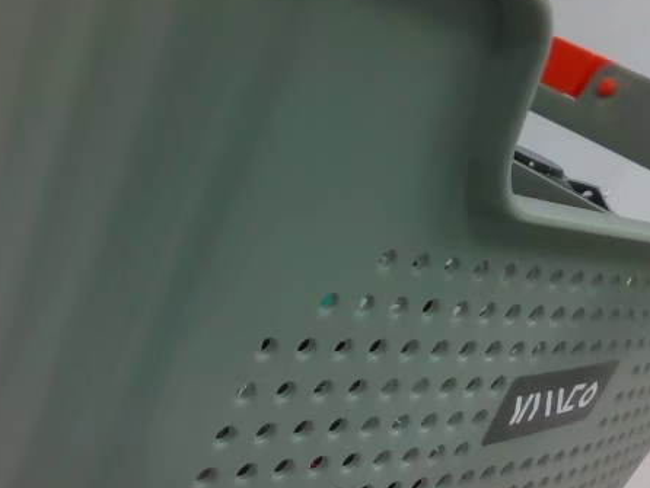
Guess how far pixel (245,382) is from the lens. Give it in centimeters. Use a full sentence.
The distance between the lens and pixel (245,382) is 16.2 centimeters.
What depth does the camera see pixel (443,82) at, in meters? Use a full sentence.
The estimated depth of pixel (443,82) from the camera is 0.152 meters.
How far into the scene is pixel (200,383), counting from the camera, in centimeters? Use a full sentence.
Pixel (200,383) appears at a camera distance of 15.4 centimeters.
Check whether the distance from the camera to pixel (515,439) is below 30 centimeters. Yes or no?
Yes.
